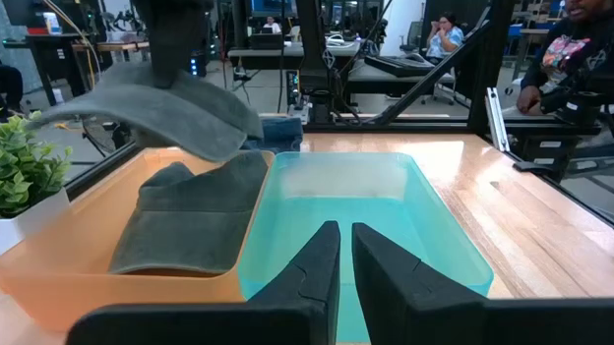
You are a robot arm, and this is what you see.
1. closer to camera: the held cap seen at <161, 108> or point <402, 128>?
held cap seen at <161, 108>
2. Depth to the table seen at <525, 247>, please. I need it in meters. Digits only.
0.361
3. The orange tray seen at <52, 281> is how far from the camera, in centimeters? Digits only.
24.1
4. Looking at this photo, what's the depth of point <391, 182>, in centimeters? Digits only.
45.9
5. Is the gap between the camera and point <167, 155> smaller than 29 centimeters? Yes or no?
No.
